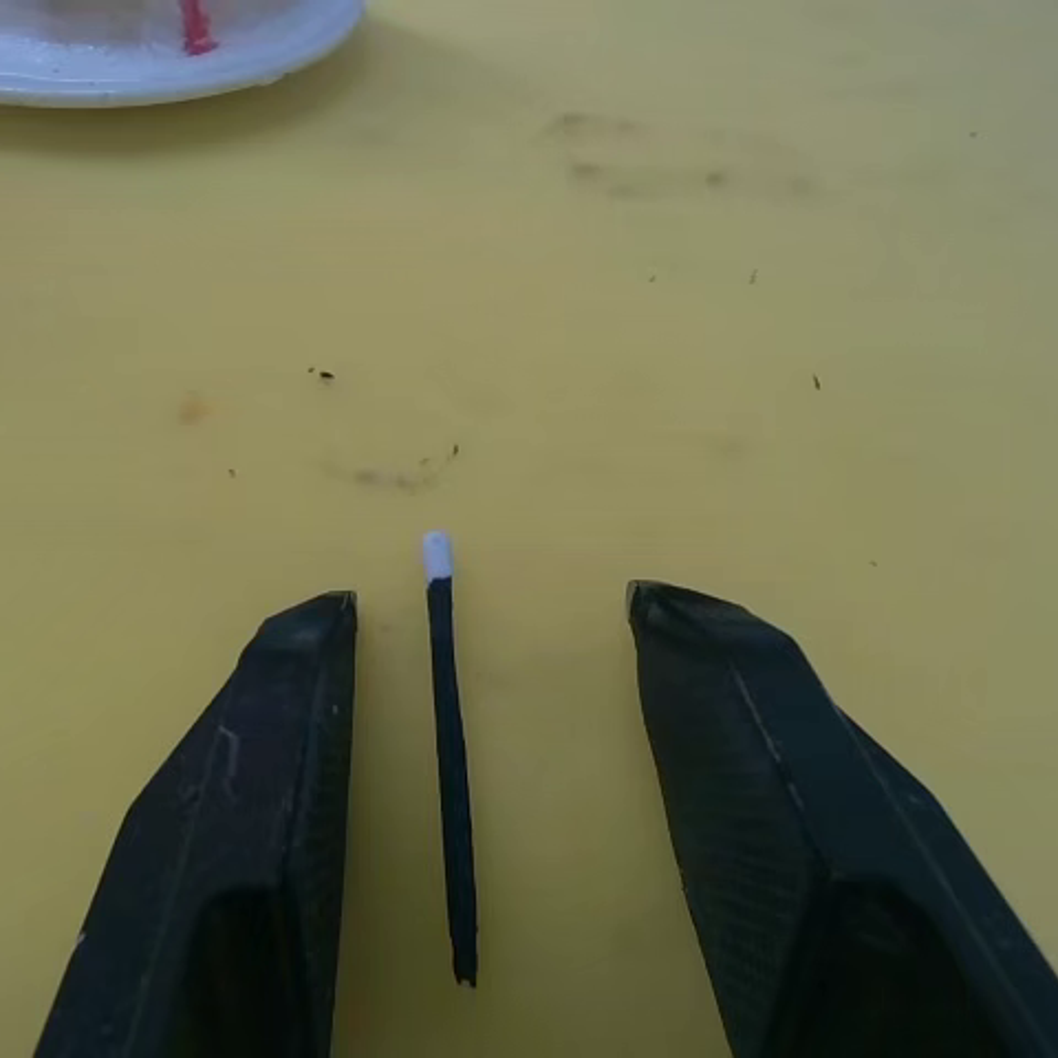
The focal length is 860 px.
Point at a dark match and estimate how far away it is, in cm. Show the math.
Location: (450, 750)
Opposite edges: (436, 531), (468, 987)
Span in pixels = sqrt((468 - 436)**2 + (987 - 531)**2) = 457 px
True span ~ 5.4 cm
Distance = focal length * true span / span in pixels = 860 * 5.4 / 457 = 10.2 cm
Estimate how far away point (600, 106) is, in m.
0.21
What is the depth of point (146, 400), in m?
0.13
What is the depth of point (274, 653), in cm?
8.3
